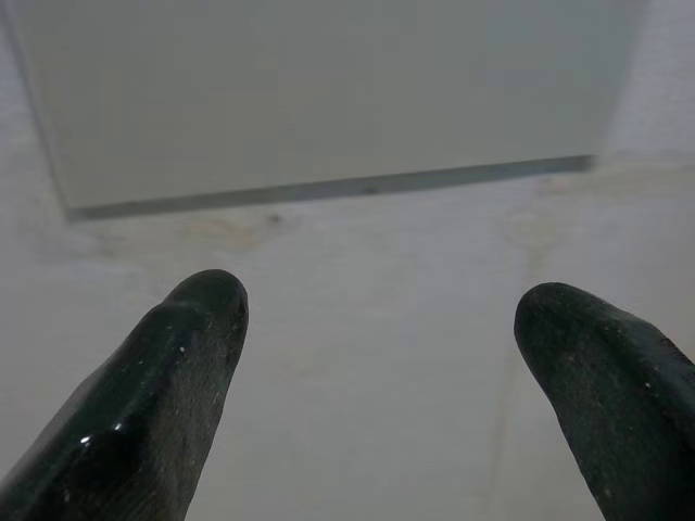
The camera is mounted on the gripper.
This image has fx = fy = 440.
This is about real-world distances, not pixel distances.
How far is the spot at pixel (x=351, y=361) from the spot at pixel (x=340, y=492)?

Approximately 14.4 centimeters.

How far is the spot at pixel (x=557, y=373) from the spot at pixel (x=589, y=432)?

Approximately 1.3 centimeters.

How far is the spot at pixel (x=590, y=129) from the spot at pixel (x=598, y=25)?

Approximately 6.1 centimeters.

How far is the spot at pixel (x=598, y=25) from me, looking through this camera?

About 25.2 centimeters.

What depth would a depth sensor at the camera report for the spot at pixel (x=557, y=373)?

I'd estimate 8.6 centimeters.

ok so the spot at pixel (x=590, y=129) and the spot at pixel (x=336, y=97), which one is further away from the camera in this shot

The spot at pixel (x=590, y=129) sits farther back.

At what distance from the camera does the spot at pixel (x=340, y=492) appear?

It's about 38.0 centimeters away.

